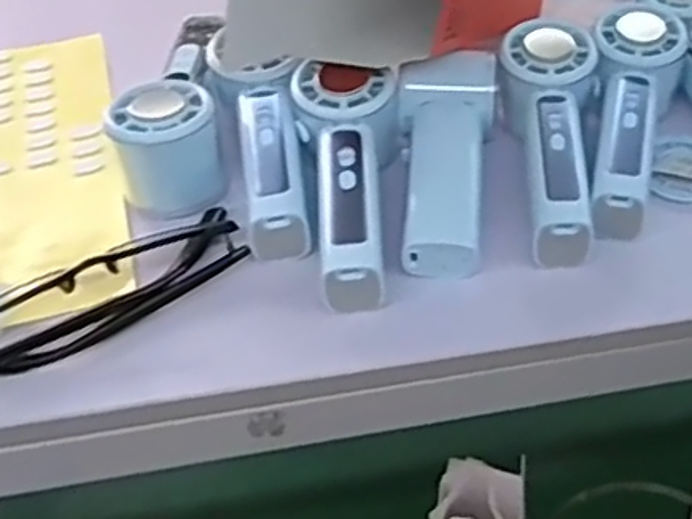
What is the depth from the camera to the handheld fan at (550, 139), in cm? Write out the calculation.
Opposite edges: (547, 19), (547, 267)
Actual size across the view: about 14.3 cm
Size in the image = 267 - 19 = 248 px
Focal length: about 930 px
Depth = focal length * actual size / size in the image = 930 * 14.3 / 248 = 53.6 cm
